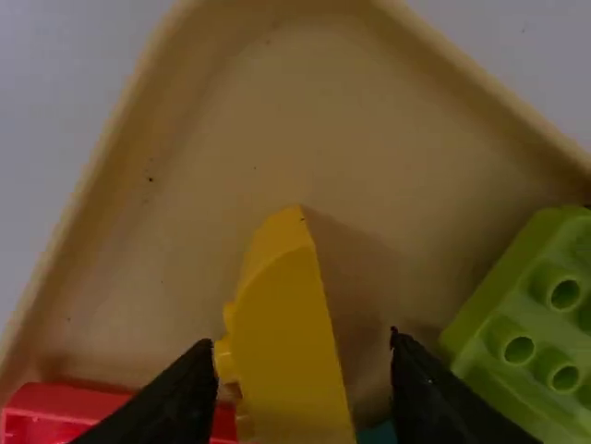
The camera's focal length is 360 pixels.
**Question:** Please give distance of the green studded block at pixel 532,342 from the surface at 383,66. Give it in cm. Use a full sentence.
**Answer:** The direct distance between the green studded block at pixel 532,342 and the surface at 383,66 works out to 7.4cm.

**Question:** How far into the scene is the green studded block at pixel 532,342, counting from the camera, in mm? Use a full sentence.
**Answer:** The green studded block at pixel 532,342 appears at a camera distance of 83mm.

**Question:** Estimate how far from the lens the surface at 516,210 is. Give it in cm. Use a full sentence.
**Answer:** In camera coordinates, the surface at 516,210 has a depth of 9.9cm.

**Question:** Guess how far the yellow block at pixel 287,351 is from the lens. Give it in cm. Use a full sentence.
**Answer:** The depth of the yellow block at pixel 287,351 is 6.8cm.

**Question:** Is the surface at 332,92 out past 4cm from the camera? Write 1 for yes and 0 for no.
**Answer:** 1

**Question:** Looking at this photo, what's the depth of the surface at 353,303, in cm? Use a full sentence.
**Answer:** The surface at 353,303 sits 10.1cm from the camera.

